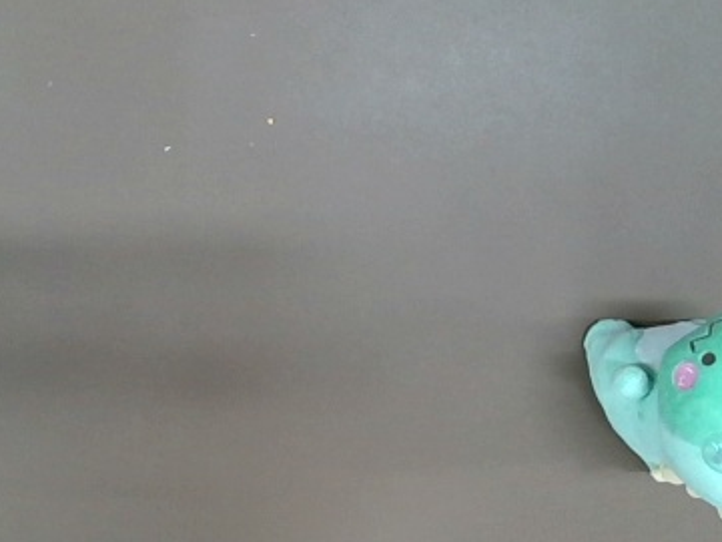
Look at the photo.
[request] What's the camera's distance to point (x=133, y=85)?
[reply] 57.0 cm
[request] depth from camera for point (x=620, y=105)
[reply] 58.6 cm
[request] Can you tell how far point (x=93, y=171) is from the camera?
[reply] 58.0 cm
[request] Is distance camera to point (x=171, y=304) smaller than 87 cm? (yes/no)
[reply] yes
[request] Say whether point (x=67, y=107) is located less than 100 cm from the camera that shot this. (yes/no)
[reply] yes
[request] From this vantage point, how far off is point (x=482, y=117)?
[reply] 58.4 cm
